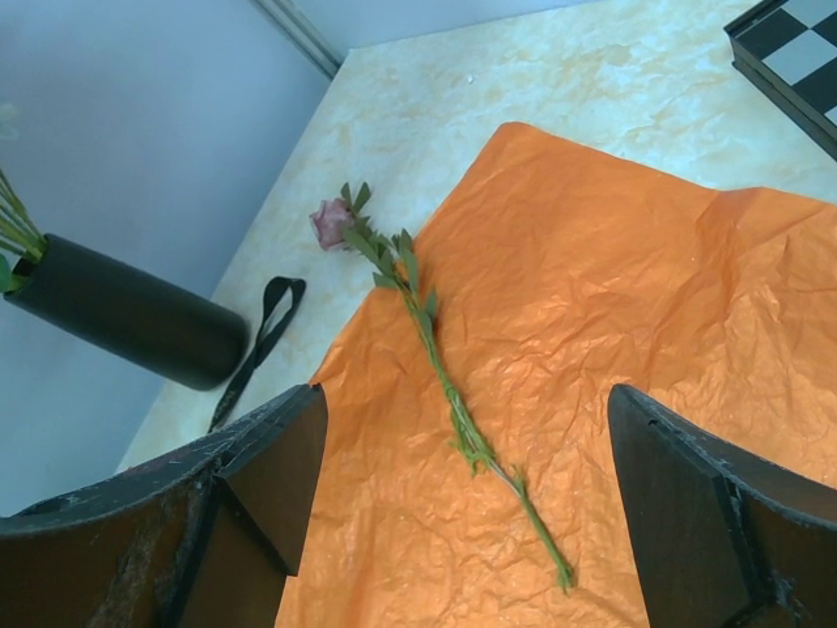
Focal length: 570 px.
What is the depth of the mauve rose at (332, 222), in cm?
62.0
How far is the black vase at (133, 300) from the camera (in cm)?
56.3
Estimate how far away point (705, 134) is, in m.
0.444
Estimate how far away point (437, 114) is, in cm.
65.0
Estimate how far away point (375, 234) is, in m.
0.605
